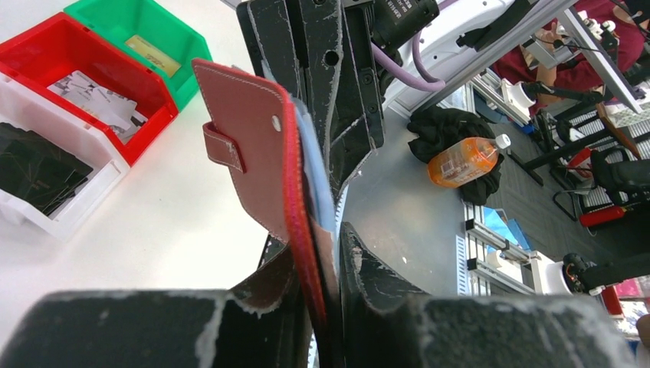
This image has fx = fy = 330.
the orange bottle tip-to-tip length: 8.0 inches.
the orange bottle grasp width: 3.8 inches.
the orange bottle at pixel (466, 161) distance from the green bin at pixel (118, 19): 29.2 inches.
